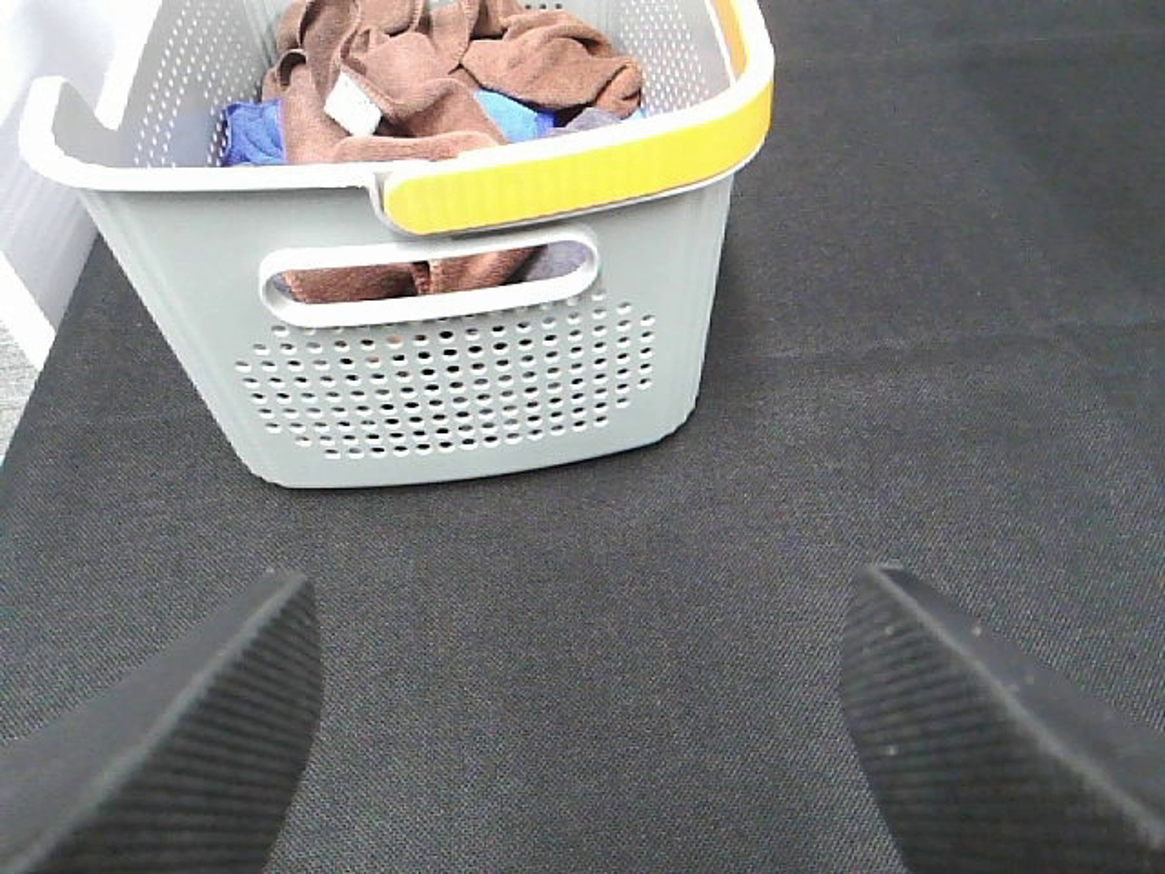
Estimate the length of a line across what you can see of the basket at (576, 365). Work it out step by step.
True size ≈ 22.2 cm
Opposite edges: (110, 243), (719, 243)
Size in the image = 719 - 110 = 609 px
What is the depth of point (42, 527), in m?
0.431
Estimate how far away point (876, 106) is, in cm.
63.9
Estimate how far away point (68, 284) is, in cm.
62.2
